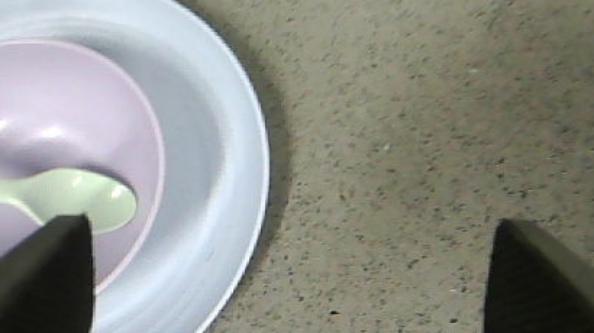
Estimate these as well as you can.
Is the lavender bowl at (15, 109) left or right of the gripper, and by how much (metres)?
=> 0.142 to the left
How far should the end effector advance along its axis to be level with the lavender bowl at (15, 109) (metres)? Just the number.
=> 0.241
